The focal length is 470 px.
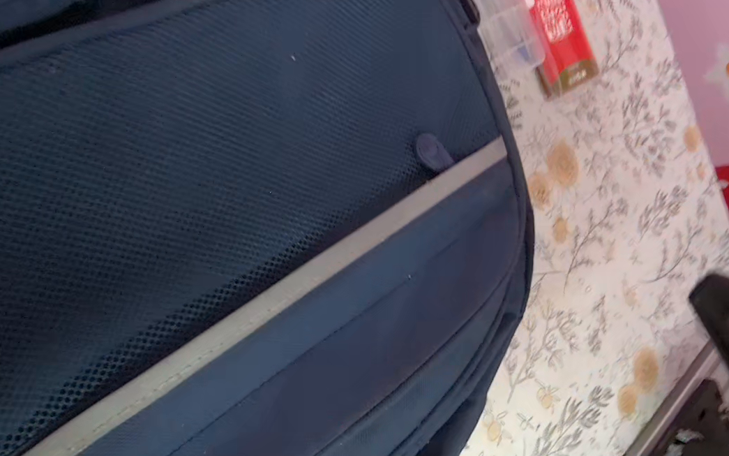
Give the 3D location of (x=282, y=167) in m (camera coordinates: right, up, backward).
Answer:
(-0.031, 0.022, -0.191)

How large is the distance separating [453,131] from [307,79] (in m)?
0.073

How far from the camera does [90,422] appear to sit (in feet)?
0.513

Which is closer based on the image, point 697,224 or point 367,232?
point 367,232

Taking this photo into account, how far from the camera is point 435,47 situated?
8.95 inches

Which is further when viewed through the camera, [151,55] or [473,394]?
[473,394]

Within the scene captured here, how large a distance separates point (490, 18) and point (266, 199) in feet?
0.919

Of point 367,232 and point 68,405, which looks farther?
point 367,232

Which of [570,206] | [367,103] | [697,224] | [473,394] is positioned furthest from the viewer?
[697,224]

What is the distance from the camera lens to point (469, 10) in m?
0.301

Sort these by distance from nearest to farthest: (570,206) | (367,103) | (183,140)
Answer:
(183,140) → (367,103) → (570,206)

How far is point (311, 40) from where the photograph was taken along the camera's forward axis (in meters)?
0.201

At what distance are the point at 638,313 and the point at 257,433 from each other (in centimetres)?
39.2

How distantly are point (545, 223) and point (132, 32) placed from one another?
31.8cm

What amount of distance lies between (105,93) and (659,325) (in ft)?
1.578

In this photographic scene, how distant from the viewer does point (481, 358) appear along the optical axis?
233mm

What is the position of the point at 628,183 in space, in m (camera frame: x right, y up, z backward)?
(0.264, 0.041, -0.438)

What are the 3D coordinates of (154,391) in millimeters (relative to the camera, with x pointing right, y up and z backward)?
(-68, -51, -163)

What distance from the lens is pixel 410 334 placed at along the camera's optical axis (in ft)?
0.638

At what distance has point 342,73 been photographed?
0.679 ft

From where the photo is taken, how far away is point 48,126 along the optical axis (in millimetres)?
164

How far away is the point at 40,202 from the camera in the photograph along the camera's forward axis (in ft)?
0.532

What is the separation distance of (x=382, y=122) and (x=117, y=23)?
10.2 cm
